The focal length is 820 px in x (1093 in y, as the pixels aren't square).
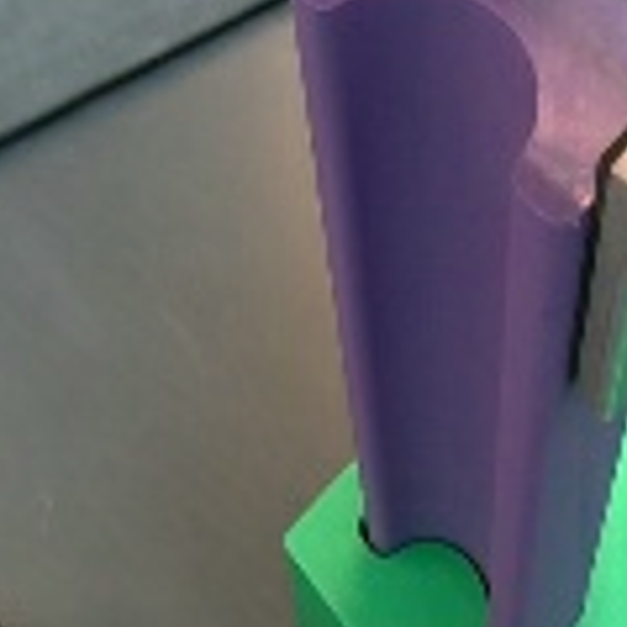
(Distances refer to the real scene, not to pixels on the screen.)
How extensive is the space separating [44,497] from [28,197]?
0.118 meters

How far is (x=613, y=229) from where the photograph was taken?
10.7 cm

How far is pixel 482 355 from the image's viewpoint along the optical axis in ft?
0.570

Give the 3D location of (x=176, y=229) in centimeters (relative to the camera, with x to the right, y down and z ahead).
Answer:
(-5.8, -2.7, 37.5)

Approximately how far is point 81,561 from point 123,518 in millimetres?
18

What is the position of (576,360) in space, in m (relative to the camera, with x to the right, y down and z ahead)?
(0.042, 0.006, 0.126)

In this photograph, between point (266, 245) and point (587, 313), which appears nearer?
point (587, 313)

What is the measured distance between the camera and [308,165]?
38.9 centimetres

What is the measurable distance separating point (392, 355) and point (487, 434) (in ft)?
0.093

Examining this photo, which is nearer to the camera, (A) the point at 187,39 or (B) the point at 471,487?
(B) the point at 471,487

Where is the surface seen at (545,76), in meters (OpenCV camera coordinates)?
(0.034, -0.026, 0.117)

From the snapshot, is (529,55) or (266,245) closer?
(529,55)

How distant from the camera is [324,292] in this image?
13.91 inches

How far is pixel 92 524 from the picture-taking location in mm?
310

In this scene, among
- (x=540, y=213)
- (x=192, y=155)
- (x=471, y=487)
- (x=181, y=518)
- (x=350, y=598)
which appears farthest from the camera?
(x=192, y=155)

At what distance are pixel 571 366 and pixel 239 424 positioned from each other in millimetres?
213

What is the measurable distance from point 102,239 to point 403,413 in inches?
8.36

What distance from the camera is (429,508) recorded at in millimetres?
225

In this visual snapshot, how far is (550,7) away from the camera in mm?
124

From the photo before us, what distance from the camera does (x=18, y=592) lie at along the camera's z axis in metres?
0.300

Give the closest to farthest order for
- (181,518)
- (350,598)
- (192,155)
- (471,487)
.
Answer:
1. (471,487)
2. (350,598)
3. (181,518)
4. (192,155)

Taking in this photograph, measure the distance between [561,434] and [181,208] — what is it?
26.8 centimetres

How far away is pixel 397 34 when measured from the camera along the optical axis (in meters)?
0.137
